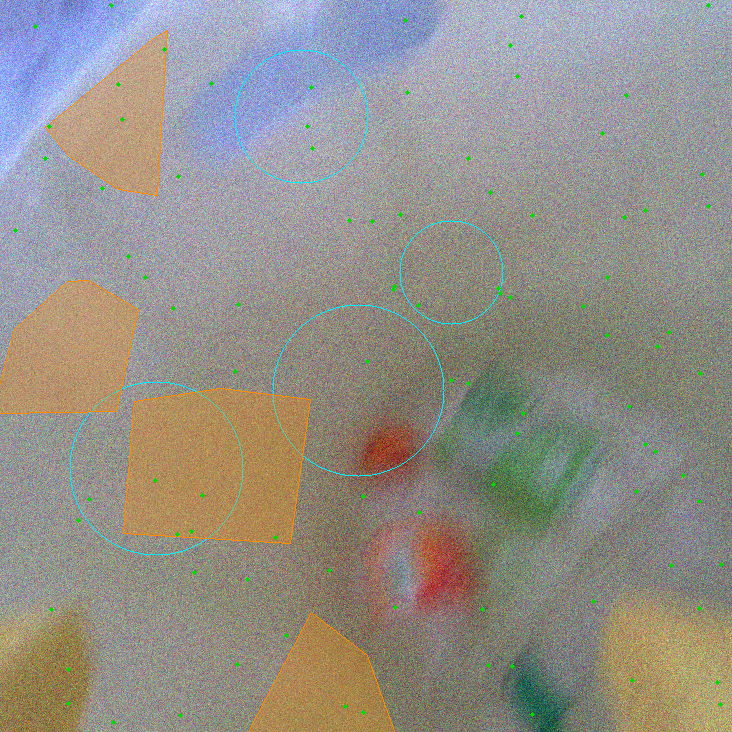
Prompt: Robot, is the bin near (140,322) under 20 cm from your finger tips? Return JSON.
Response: {"value": true}

